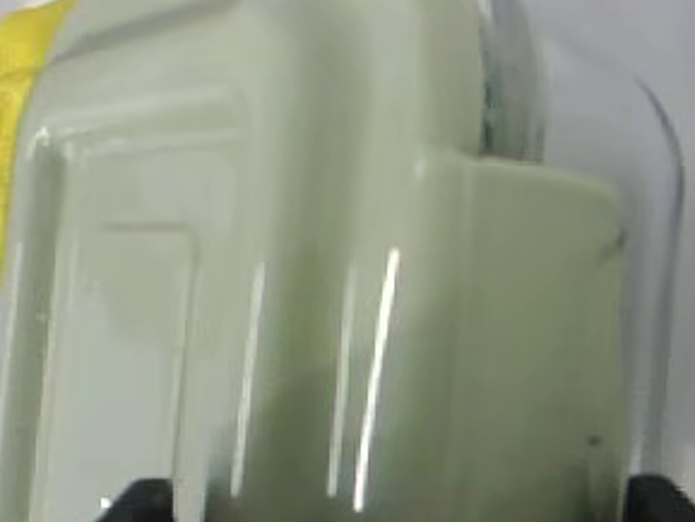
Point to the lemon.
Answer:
(6, 119)

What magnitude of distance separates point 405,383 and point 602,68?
0.252 ft

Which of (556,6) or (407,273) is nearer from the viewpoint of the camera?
(407,273)

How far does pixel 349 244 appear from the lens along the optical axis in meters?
0.10

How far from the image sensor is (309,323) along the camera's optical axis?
102 mm

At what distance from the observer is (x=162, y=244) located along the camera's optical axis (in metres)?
0.13

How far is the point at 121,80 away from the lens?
13.7 centimetres

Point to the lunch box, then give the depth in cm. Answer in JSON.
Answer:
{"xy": [333, 263], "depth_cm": 10.2}

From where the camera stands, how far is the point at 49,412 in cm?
15.1

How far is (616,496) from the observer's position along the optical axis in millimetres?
108

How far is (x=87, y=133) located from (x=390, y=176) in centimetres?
5.9

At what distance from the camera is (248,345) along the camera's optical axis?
0.342 feet

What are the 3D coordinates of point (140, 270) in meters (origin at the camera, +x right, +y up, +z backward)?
(-0.023, -0.001, -0.132)

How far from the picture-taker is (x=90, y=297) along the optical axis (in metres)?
0.14

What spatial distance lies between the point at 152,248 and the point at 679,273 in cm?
6.4

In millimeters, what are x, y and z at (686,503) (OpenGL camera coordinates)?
(31, -22, -107)

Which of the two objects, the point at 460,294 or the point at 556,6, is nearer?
the point at 460,294

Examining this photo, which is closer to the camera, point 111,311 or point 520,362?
point 520,362
